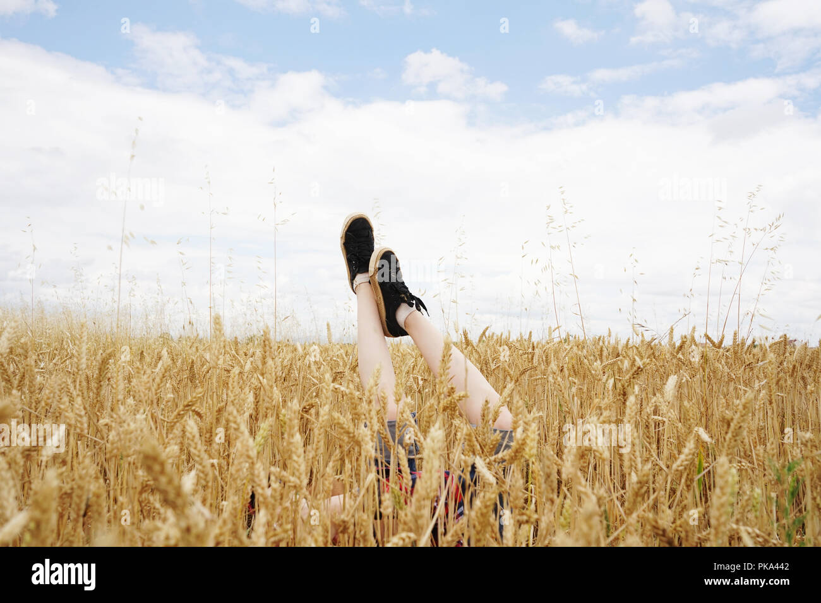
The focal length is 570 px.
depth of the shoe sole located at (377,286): 5.2 feet
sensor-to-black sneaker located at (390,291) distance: 5.2 feet
